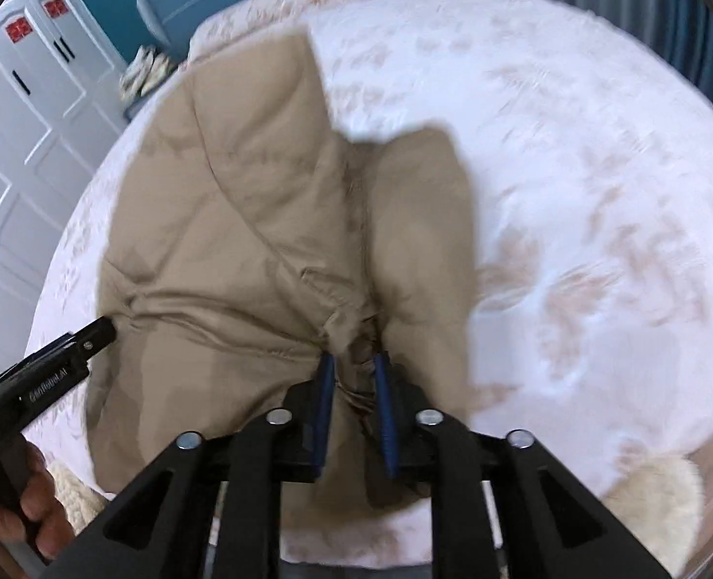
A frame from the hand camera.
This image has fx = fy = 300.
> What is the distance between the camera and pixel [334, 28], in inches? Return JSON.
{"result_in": 22.8}
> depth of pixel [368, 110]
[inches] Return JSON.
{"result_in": 12.6}
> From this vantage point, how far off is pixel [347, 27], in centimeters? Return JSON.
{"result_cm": 55.6}
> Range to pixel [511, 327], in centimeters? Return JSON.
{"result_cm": 17.0}
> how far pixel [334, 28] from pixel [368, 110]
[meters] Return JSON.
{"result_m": 0.555}
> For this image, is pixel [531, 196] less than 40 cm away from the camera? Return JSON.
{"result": true}
